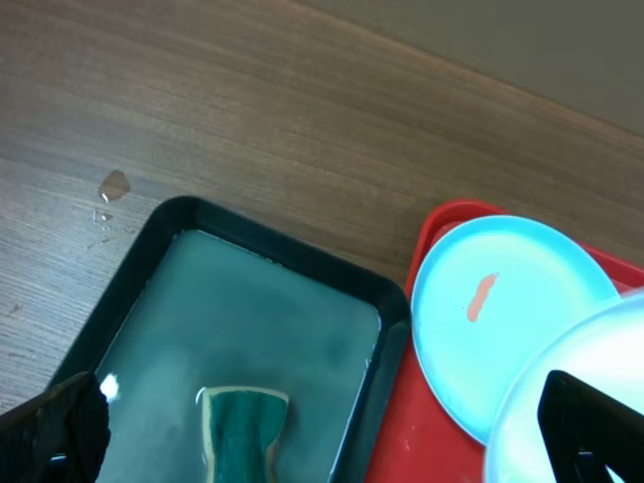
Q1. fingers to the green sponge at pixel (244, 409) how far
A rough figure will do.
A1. 19 centimeters.

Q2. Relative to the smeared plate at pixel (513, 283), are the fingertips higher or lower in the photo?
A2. Lower.

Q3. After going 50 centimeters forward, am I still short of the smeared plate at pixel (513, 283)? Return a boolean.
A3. False

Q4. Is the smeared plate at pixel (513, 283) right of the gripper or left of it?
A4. Right.

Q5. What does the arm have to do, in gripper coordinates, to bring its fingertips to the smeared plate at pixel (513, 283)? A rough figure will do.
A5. Right by 16 centimeters, down by 12 centimeters and forward by 24 centimeters.

